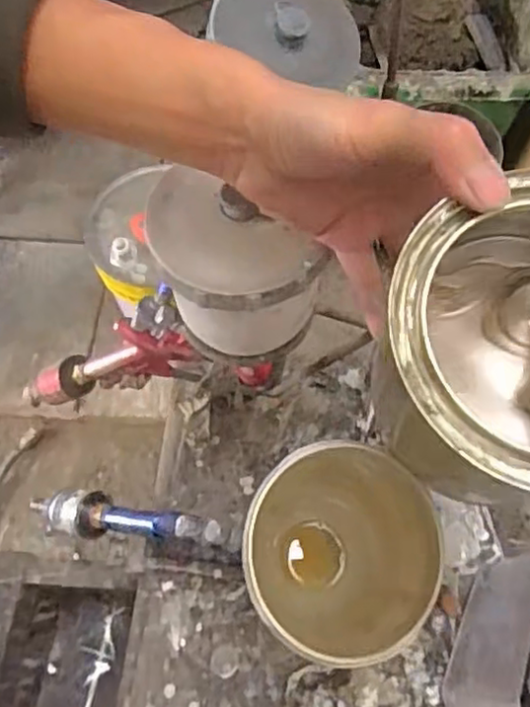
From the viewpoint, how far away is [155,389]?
1439 millimetres

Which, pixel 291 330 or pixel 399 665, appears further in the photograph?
pixel 399 665

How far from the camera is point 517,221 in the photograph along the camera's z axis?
27.3 centimetres

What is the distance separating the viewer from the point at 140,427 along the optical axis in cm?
147.5

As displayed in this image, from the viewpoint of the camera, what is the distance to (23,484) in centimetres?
146.9

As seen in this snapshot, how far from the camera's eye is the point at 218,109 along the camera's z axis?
0.261 meters

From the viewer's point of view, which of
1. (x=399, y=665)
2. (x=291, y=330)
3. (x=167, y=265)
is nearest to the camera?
(x=167, y=265)

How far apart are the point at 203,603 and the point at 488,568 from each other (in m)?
0.230

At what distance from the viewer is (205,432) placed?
24.02 inches

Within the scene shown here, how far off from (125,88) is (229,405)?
0.383 metres

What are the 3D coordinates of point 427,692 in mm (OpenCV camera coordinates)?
(124, 244, 539)

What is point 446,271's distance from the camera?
0.276m

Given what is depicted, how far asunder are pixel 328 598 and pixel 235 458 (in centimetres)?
18.2

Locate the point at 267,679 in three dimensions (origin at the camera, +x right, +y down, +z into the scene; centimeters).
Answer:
(0.5, 23.1, 53.8)

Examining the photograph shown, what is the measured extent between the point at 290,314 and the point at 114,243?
83.9 cm

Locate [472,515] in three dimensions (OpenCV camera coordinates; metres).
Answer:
(0.178, 0.131, 0.585)

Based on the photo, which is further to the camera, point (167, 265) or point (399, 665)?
point (399, 665)

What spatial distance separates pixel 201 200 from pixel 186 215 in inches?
0.48

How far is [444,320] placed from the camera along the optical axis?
0.873 ft

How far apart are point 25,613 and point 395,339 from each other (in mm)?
559

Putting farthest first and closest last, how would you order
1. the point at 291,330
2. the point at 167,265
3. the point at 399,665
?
the point at 399,665
the point at 291,330
the point at 167,265

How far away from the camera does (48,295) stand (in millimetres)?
1551
